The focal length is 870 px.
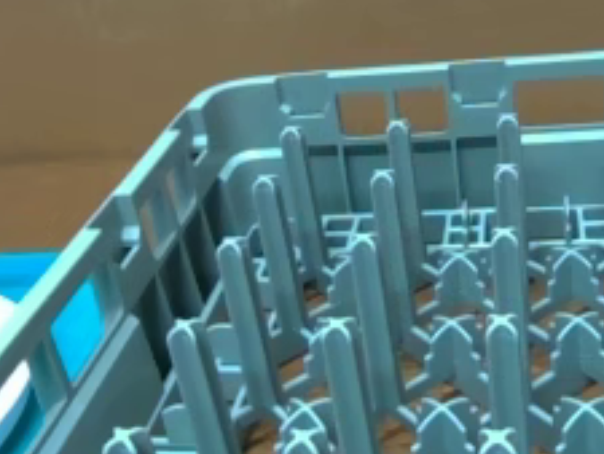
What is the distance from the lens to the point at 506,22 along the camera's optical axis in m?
0.56

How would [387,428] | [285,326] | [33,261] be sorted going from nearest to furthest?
[387,428]
[285,326]
[33,261]

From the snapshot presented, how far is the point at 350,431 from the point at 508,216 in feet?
0.39

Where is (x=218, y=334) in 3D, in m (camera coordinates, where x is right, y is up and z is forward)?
(-0.035, -0.046, 0.385)

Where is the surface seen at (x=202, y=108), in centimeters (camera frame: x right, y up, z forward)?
(-5.0, 6.1, 45.2)

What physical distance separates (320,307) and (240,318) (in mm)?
98

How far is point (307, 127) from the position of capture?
18.50 inches

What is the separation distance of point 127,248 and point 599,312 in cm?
21.0

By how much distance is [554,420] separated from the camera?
1.076ft

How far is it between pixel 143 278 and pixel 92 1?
31.0cm

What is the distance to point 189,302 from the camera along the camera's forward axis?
421 millimetres

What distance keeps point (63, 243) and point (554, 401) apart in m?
0.34

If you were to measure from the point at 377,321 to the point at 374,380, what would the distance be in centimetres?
2.6

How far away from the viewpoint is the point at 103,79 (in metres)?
0.65

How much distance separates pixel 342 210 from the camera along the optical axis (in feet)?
1.56

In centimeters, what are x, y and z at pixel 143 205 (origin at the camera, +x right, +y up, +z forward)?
(-6.8, 1.0, 39.1)

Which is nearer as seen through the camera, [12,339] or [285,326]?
[12,339]

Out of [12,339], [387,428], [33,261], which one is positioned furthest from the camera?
[33,261]

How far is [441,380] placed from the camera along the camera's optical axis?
382mm

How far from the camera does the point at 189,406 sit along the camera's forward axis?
31.0 cm

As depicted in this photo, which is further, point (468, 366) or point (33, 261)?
point (33, 261)

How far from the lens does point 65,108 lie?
67.1 cm

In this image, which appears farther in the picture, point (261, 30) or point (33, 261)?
point (261, 30)
